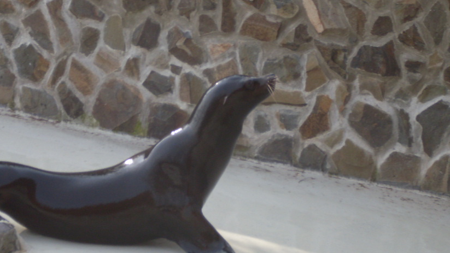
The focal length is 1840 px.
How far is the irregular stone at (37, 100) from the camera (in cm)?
979.4
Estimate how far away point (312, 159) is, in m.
9.004
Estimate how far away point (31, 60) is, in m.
9.761
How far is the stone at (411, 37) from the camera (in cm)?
856.9
